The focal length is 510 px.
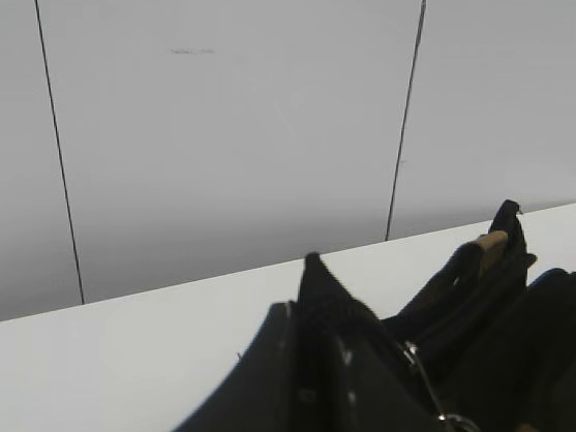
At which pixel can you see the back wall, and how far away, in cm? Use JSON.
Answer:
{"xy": [226, 108], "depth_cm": 55.1}

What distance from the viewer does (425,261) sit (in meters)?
0.60

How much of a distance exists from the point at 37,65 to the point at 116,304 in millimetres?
242

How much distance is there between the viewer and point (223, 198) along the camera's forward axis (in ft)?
1.97

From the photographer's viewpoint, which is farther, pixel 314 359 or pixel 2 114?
pixel 2 114

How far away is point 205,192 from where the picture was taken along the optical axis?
588mm

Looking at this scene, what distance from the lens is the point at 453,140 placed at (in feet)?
2.21

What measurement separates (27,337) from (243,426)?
19.07 inches

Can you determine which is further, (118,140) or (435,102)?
(435,102)

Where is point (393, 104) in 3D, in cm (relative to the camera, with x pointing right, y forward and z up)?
(13.0, 61.9, 13.7)

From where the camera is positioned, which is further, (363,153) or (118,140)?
(363,153)

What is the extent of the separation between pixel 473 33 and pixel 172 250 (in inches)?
17.61

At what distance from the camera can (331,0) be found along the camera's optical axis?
53.6cm

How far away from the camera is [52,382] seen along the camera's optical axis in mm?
438

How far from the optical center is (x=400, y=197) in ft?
2.26

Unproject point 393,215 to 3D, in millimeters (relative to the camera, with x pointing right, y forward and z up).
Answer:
(146, 699, 1)

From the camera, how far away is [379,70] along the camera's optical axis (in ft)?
1.94

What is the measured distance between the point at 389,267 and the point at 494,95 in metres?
0.28
